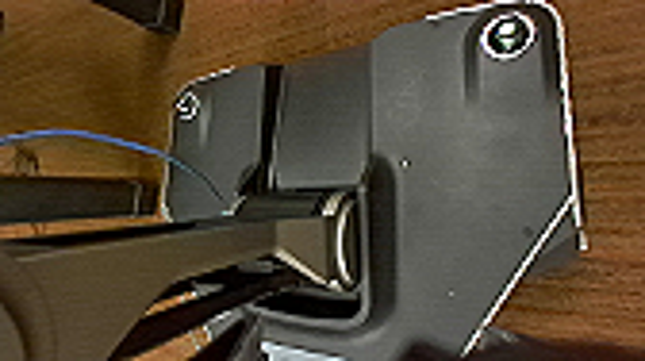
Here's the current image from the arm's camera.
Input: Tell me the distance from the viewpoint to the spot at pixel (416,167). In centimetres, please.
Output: approximately 44.3 cm
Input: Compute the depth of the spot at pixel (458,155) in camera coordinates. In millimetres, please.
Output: approximately 425 mm
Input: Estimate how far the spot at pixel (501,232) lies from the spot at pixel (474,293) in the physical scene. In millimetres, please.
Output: approximately 77 mm
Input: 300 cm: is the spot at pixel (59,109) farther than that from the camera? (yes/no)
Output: no
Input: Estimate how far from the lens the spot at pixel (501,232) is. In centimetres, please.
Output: approximately 39.4 cm
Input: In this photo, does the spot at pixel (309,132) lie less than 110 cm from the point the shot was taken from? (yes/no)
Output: yes
